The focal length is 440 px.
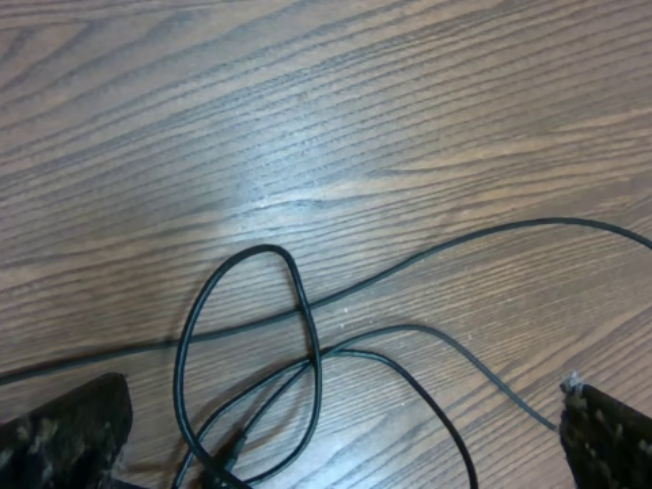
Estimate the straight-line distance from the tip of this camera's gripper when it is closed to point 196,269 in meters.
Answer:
0.201

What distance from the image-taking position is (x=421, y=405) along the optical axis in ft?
1.031

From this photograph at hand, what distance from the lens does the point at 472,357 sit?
323 millimetres

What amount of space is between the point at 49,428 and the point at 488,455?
334 millimetres

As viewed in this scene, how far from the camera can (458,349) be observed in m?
0.320

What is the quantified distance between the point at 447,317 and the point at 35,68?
0.299m

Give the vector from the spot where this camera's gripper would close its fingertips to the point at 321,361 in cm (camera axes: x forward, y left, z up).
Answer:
(20.1, 0.8, -4.5)

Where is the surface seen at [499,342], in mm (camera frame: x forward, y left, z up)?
(328, -132, -75)

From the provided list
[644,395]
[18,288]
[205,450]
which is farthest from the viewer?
[644,395]

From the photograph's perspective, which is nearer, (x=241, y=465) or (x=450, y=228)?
(x=241, y=465)

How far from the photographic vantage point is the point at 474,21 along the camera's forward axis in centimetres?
31.6

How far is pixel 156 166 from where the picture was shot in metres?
0.270

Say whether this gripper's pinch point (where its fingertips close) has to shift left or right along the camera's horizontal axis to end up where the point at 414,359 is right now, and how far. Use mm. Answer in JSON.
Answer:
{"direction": "right", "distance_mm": 59}

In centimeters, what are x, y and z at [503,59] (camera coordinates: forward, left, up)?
(32.2, -13.3, 13.9)

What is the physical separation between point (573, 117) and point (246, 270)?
0.280m

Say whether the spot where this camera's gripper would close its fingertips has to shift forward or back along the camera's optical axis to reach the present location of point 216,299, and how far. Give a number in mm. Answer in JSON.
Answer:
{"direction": "forward", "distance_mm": 185}

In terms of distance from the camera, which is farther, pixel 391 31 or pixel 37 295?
pixel 391 31

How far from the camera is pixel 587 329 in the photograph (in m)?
0.347

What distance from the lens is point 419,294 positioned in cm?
31.1

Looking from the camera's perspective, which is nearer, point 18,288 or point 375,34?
point 18,288

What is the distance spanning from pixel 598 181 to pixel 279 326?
0.918ft

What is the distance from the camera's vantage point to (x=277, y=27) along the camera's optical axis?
0.932 ft

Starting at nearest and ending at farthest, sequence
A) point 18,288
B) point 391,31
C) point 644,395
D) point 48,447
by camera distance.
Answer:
point 48,447 → point 18,288 → point 391,31 → point 644,395

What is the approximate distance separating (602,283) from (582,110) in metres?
0.142

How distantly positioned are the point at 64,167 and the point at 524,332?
0.332 meters

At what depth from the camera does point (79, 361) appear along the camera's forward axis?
0.263 m

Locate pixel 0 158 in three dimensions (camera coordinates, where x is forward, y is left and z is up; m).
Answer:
(0.252, 0.178, 0.047)
